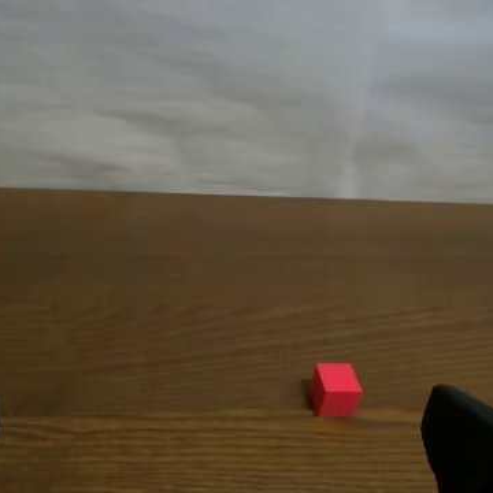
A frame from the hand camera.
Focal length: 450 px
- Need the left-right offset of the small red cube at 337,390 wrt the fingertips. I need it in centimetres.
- Just about 8.2 cm to the right.
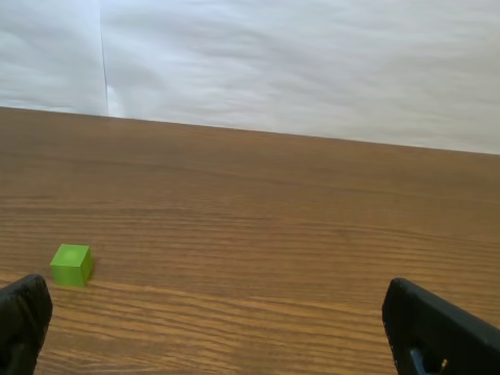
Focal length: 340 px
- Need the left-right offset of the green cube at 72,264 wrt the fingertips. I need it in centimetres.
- Just about 12.8 cm to the left.
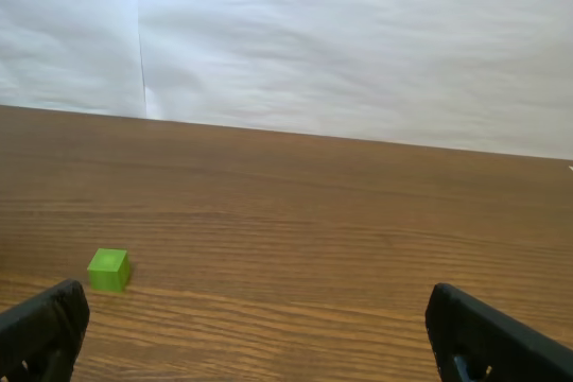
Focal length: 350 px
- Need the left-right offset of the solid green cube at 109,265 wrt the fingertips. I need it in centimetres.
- Just about 12.9 cm to the left.
